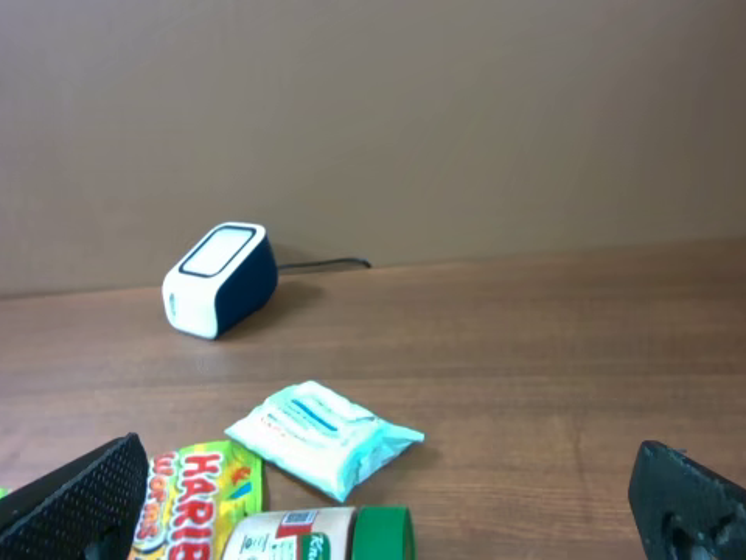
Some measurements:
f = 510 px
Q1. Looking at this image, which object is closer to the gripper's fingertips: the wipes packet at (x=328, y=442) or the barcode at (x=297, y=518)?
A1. The barcode

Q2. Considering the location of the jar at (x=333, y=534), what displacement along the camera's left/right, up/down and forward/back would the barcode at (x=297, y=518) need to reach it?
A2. 0.7 inches to the right / 0.1 inches down / 0.5 inches back

